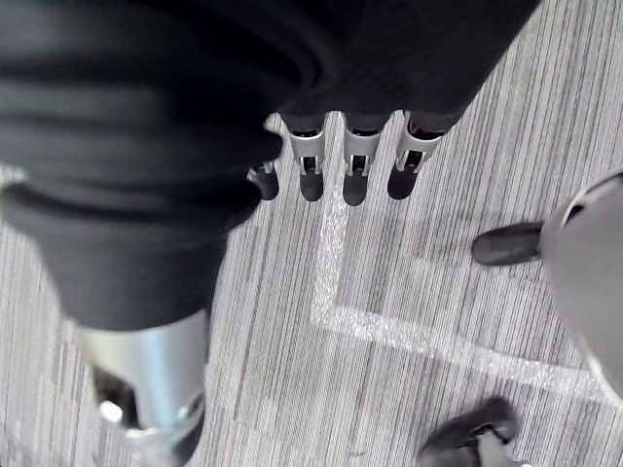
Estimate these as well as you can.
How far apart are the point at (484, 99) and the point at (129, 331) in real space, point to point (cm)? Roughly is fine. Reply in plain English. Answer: My estimate is 64 centimetres.
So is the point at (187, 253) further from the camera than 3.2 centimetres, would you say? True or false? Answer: true
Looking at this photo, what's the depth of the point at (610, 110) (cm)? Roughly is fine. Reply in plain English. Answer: It's roughly 45 centimetres from the lens.
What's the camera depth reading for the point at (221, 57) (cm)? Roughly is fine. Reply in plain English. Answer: 5 centimetres.
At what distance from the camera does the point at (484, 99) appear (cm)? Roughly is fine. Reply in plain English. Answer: Maybe 52 centimetres.
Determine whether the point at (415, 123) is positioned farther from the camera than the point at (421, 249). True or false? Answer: false
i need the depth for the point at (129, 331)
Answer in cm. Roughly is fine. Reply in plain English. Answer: 6 centimetres from the camera.
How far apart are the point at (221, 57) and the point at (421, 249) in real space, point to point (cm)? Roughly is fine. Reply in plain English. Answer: Approximately 56 centimetres.
